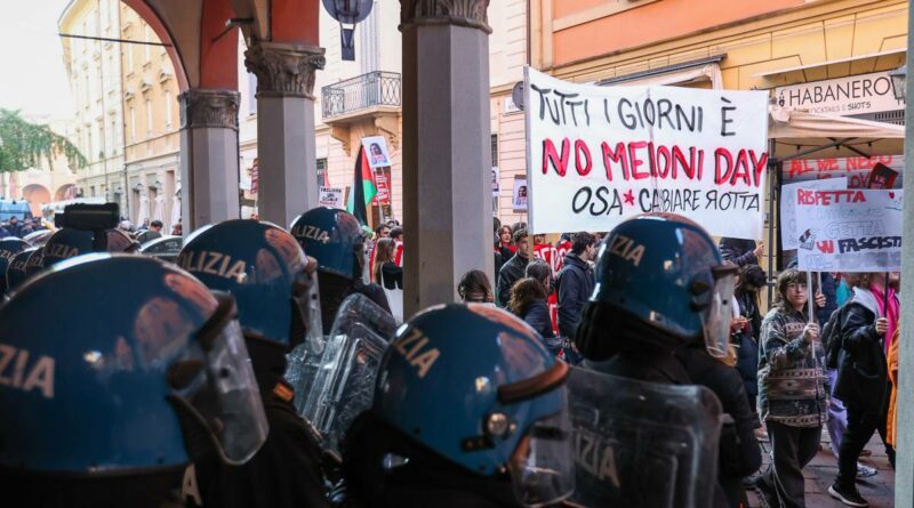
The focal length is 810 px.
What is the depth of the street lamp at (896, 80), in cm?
857.0
